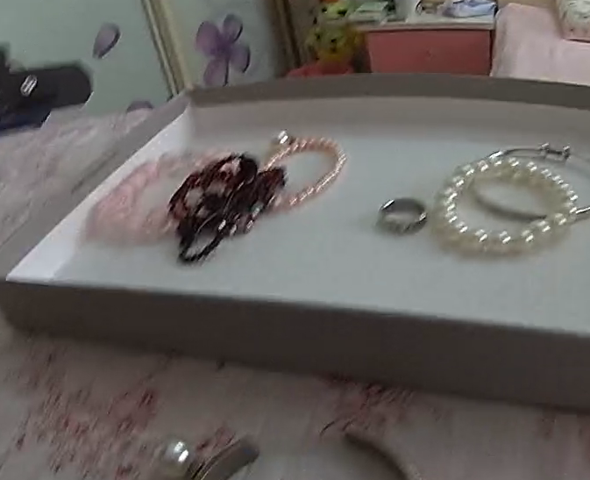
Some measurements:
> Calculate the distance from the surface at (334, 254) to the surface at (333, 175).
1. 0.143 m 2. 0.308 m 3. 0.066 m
3. 0.066 m
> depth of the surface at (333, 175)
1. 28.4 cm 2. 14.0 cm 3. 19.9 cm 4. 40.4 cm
1. 28.4 cm
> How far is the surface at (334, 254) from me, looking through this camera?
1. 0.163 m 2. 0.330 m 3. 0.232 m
3. 0.232 m
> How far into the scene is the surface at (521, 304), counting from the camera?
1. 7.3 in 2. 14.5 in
1. 7.3 in
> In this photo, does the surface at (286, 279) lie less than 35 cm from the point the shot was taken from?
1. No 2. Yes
2. Yes
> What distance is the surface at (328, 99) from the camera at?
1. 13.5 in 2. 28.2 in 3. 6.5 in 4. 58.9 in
1. 13.5 in
